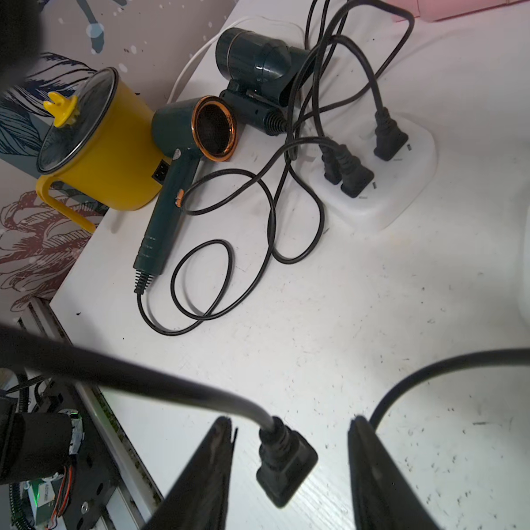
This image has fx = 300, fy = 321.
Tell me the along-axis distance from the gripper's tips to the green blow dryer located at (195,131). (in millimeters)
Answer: It's 340 mm.
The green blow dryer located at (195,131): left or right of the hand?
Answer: Left, judging by the image.
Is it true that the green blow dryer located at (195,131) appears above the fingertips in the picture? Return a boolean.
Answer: True.
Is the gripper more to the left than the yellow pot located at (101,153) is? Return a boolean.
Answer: false
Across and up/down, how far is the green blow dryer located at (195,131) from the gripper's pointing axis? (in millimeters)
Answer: You'd move 121 mm left and 58 mm up.
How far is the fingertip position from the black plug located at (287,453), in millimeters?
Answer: It measures 16 mm.
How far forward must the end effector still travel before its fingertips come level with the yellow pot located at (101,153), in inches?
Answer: 13.6 in.
